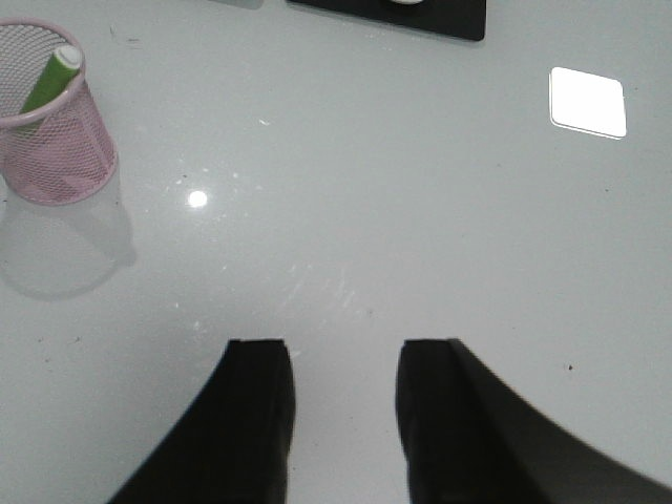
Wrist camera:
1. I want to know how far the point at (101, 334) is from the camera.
about 0.351 m
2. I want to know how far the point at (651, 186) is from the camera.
about 0.470 m
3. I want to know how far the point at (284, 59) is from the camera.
about 0.490 m
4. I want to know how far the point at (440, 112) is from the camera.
about 0.482 m
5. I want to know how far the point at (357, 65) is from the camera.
about 0.498 m
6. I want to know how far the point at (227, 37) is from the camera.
about 0.494 m
